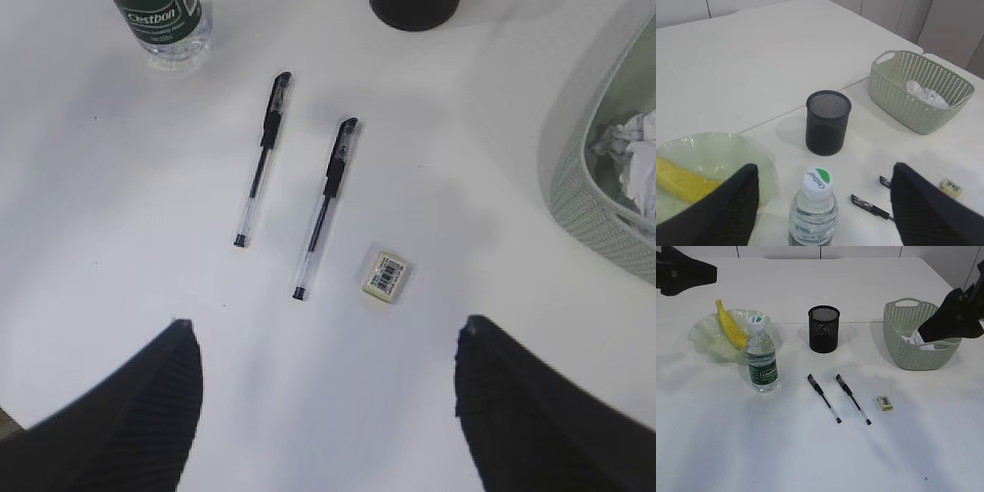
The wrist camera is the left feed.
is the eraser at x=386, y=276 thinner than 50mm across
(yes/no)
yes

In this picture, how far from the camera is the eraser at x=386, y=276? Use a full sentence.
The range from the camera to the eraser at x=386, y=276 is 360mm.

